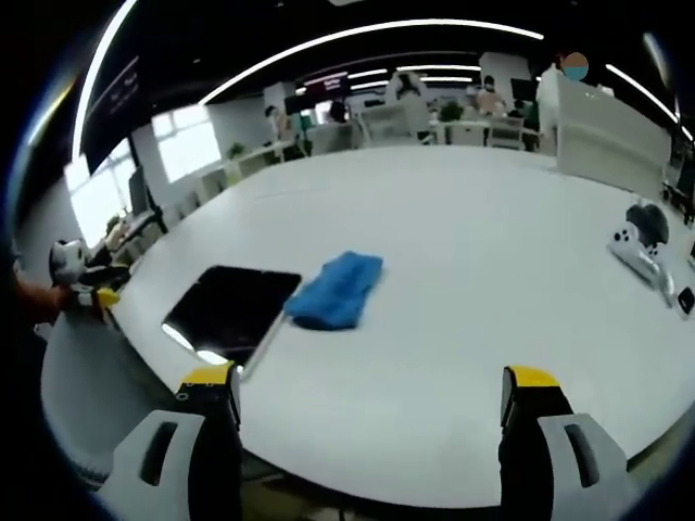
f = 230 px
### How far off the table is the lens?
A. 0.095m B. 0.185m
B

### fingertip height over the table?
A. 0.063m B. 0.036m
A

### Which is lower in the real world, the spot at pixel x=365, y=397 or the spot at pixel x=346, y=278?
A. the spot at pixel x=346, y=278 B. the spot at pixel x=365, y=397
B

